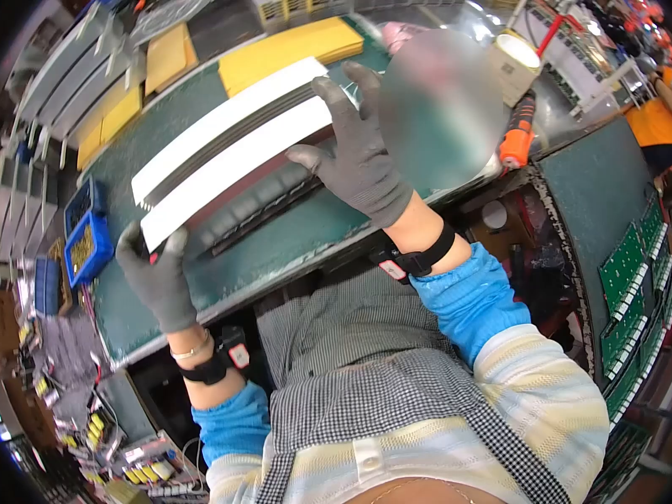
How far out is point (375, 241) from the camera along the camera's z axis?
0.373m

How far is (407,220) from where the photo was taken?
270 millimetres

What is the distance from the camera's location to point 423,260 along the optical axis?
0.948 ft

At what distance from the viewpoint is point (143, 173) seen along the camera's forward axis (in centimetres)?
26.7

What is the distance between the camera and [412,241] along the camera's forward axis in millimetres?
280

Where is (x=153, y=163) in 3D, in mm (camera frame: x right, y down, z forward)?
(-245, -115, 265)

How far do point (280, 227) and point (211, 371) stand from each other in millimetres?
223

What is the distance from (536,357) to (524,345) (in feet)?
0.070

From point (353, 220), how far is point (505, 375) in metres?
0.271

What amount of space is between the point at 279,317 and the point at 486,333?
1.182 feet

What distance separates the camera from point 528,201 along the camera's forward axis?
23.86 inches

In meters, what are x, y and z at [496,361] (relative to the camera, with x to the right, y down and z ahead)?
(0.159, 0.112, 0.205)

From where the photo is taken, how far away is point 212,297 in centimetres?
35.3

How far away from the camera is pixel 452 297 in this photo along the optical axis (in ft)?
0.932

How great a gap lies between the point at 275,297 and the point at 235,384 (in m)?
0.209

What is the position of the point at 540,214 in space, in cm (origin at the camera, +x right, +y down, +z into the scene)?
(62.9, -11.5, 60.8)

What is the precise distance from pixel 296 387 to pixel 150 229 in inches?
10.14

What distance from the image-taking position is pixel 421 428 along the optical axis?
0.585 ft
